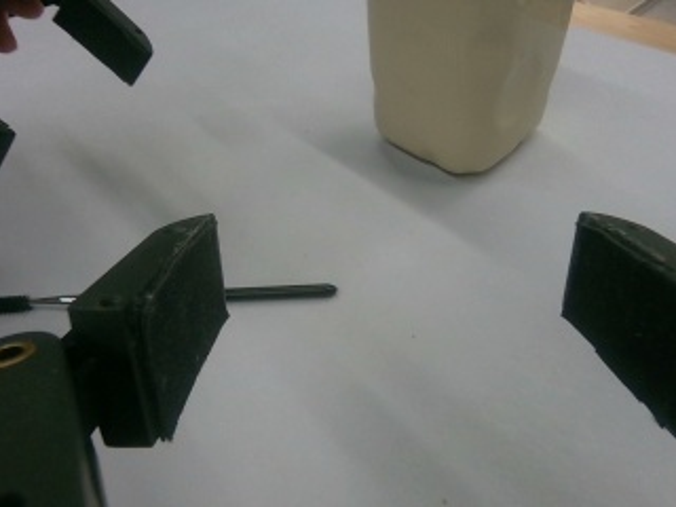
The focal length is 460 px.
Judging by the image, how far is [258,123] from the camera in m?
0.31

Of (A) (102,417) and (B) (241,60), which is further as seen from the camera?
(B) (241,60)

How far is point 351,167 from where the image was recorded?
0.27 meters

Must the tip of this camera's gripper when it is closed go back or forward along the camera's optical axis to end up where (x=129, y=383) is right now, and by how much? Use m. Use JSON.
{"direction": "back", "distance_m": 0.040}

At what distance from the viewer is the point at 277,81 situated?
13.62 inches

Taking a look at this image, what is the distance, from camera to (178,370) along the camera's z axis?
82 mm

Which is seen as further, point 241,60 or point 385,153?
point 241,60

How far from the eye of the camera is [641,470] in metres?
0.14

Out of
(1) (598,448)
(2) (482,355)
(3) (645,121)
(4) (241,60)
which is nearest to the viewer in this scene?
(1) (598,448)

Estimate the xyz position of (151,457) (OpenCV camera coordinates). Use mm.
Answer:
(-68, 74, 170)

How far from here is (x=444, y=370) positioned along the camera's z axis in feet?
0.58

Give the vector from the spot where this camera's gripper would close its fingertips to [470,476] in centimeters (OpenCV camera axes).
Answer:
(2.9, 6.8, 3.9)

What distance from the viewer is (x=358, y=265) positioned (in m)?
0.22

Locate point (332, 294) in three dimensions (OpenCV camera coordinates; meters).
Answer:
(-0.002, 0.019, 0.209)

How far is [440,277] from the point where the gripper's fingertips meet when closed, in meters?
0.10

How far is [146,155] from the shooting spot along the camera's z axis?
0.30 metres

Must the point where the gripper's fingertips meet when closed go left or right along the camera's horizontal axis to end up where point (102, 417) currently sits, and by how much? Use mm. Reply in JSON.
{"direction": "left", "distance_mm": 52}

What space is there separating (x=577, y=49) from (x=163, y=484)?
38.1cm

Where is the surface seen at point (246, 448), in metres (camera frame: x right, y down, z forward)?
(-0.033, 0.070, 0.167)

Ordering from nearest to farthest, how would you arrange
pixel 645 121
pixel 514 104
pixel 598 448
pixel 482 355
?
pixel 598 448, pixel 482 355, pixel 514 104, pixel 645 121

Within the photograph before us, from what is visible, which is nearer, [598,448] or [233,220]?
[598,448]

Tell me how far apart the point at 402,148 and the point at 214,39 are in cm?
22.9

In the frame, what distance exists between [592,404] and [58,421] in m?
0.17

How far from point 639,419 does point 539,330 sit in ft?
0.15

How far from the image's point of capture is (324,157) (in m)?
0.28

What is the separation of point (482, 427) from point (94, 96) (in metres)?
0.35

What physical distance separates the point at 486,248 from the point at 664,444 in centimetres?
10.3
